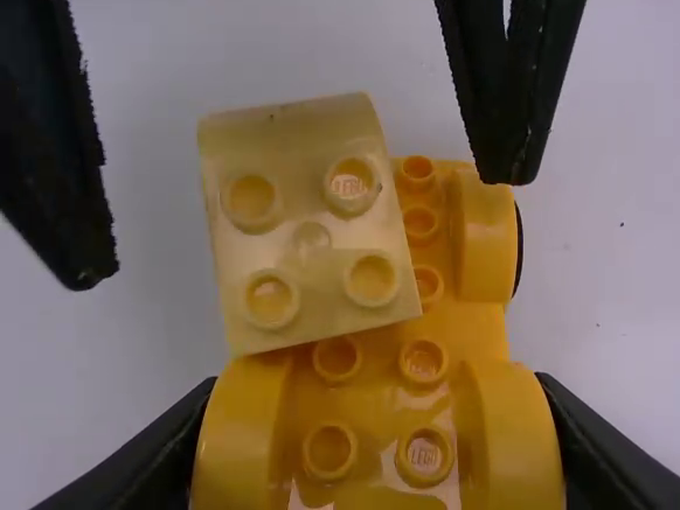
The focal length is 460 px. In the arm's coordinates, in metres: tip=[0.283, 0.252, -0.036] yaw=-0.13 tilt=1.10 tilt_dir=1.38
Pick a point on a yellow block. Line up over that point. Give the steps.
Yellow block: pixel (310, 246)
Where the gripper would land: (378, 403)
Error right in the picture ≈ -0.014 m
Error up in the picture ≈ 0.015 m
Picture right, in the arm's axes = (cos(yaw), sin(yaw)) = (cos(-0.13), sin(-0.13)) = (0.992, -0.130)
Picture up, in the arm's axes = (-sin(yaw), cos(yaw)) = (0.130, 0.992)
Move = error right × picture right + error up × picture up = -0.014 × (0.992, -0.130) + 0.015 × (0.130, 0.992) = (-0.012, 0.017) m
New position = tip + move = (0.283, 0.252) + (-0.012, 0.017) = (0.271, 0.269) m
Length of the move = √((-0.012)² + 0.017²) = 0.021 m
Lined up before moving (within 0.02 m)? 0.021 ≥ 0.02, so no
